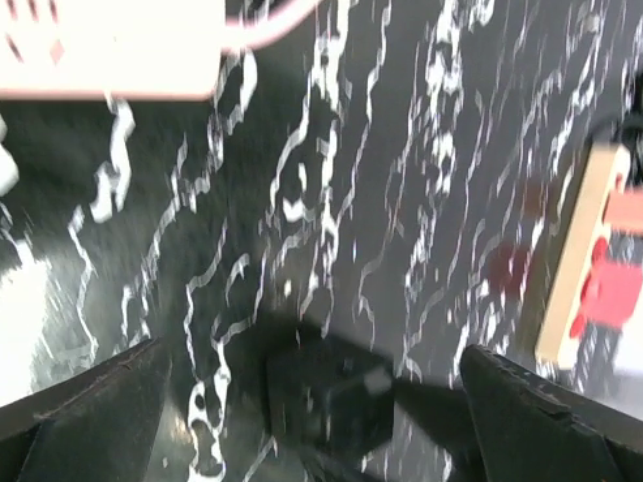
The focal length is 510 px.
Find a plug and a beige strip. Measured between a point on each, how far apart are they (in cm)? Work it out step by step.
Plug: pixel (634, 210), depth ≈ 53.3 cm
Beige strip: pixel (562, 269), depth ≈ 57.9 cm
Gap across the image ≈ 8.2 cm
Depth gap = 57.9 - 53.3 = 4.6 cm
Distance = √(gap across the image² + depth gap²) = √(8.2² + 4.6²) = 9.4 cm
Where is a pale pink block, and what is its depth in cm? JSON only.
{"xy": [60, 34], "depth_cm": 17.8}
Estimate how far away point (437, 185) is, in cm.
39.2
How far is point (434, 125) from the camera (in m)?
0.37
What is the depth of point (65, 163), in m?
0.22
